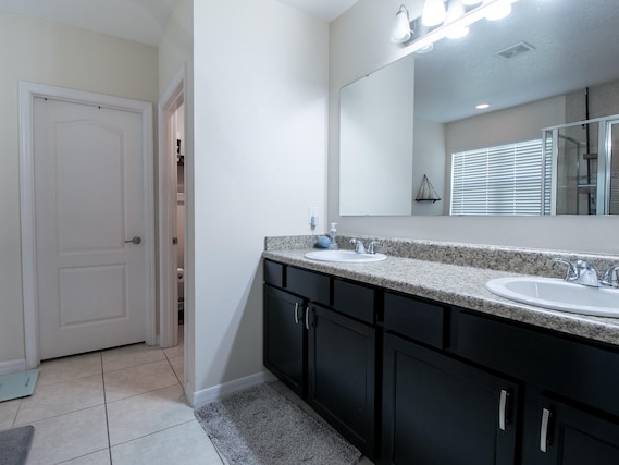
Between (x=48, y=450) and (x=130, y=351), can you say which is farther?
(x=130, y=351)

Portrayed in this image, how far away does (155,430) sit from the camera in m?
1.69

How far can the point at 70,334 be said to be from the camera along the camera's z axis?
2514 millimetres

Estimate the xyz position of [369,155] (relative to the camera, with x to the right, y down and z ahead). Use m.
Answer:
(0.39, -0.51, 2.19)

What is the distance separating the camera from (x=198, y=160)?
1854 millimetres

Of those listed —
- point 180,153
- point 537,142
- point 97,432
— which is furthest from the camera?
point 180,153

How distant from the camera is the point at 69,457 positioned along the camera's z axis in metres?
1.48

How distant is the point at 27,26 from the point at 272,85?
70.5 inches

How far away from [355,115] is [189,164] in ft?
3.71

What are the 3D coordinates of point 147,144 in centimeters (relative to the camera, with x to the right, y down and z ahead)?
(-135, -73, 270)

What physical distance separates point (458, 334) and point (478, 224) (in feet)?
2.51

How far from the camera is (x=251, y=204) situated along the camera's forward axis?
2.06 m

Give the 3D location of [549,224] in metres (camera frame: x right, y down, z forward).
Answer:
(0.98, -0.03, 1.37)

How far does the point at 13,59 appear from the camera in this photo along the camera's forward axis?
220cm

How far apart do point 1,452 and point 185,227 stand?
1333mm

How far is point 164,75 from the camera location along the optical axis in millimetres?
2500

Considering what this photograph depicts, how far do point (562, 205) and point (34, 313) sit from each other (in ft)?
10.6

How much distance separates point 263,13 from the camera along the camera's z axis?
2072mm

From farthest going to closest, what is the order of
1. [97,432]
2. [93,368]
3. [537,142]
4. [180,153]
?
[180,153] → [93,368] → [97,432] → [537,142]

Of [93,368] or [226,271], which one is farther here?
[93,368]

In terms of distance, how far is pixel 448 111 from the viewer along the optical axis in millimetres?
1725

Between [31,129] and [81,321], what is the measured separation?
1471 mm

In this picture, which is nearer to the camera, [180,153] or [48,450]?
[48,450]
